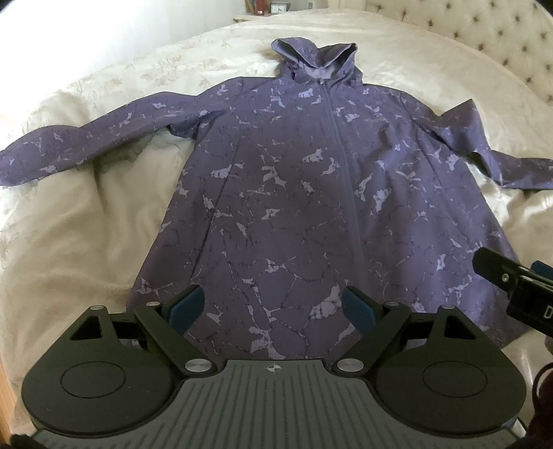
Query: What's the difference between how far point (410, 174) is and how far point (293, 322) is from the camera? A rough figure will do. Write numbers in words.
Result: one hundred one millimetres
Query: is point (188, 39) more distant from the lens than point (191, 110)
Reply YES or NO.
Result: YES
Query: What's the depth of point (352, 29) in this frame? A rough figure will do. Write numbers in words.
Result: eight hundred five millimetres
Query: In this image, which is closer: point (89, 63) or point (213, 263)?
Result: point (213, 263)
